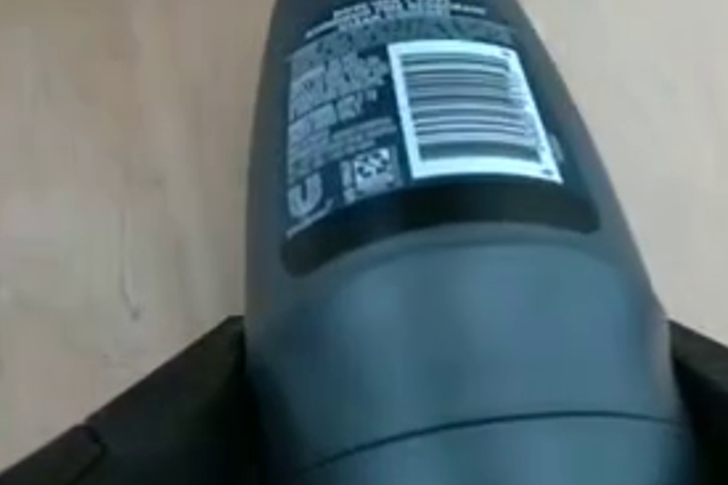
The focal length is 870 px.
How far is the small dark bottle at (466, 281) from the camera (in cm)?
9.0
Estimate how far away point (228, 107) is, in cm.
13.4
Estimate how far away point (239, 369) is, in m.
0.091
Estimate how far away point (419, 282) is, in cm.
7.9
